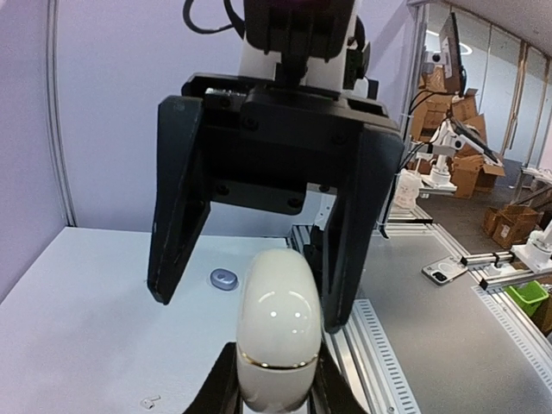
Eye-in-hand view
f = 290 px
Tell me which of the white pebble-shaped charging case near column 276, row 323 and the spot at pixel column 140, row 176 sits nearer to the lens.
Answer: white pebble-shaped charging case near column 276, row 323
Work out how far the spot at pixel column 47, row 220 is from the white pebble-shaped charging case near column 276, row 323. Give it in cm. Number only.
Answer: 91.8
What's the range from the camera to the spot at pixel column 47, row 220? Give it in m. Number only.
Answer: 0.693
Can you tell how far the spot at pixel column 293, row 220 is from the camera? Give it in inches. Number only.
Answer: 35.6
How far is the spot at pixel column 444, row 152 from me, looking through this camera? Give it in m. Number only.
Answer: 0.843
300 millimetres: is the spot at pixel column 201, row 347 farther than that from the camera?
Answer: Yes.
